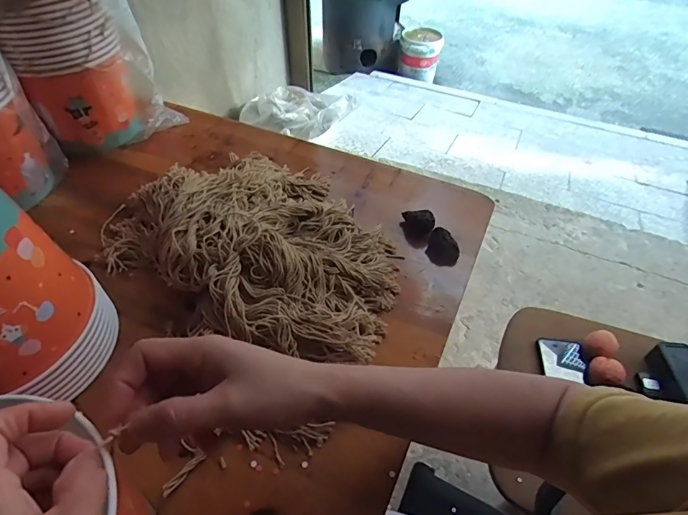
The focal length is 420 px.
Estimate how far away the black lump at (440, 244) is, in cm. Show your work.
Opposite edges: (441, 227), (441, 266)
True size ≈ 4.9 cm
Size in the image = 266 - 227 = 39 px
Depth = focal length * true size / size in the image = 420 * 4.9 / 39 = 52.8 cm
